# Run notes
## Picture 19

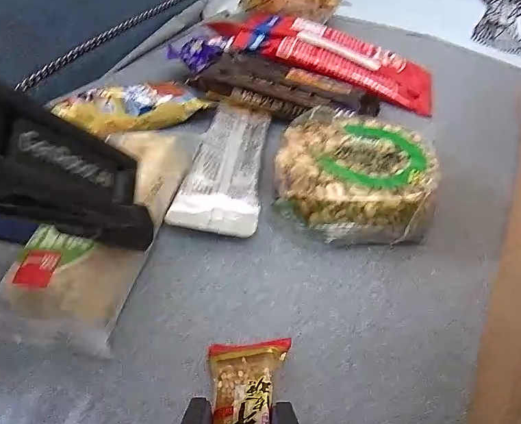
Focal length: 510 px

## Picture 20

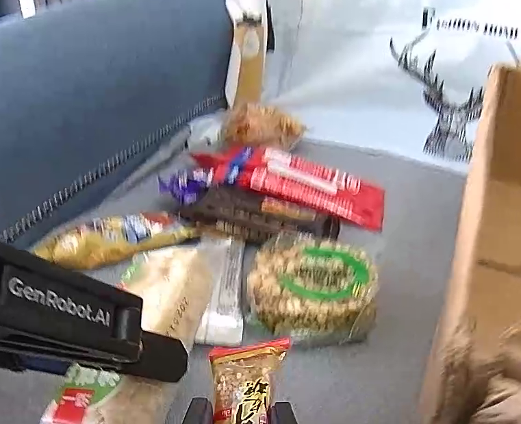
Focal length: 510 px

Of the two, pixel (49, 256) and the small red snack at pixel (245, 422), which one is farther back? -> pixel (49, 256)
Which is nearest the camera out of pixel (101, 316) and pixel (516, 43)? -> pixel (101, 316)
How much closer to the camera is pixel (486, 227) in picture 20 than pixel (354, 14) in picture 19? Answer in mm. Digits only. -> 118
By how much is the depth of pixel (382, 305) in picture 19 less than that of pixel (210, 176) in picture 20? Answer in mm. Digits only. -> 211
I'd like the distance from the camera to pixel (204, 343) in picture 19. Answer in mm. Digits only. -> 189
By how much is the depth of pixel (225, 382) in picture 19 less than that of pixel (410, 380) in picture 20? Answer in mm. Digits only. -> 137
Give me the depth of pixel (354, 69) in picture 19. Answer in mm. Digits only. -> 333
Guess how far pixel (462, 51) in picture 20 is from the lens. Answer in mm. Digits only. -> 557
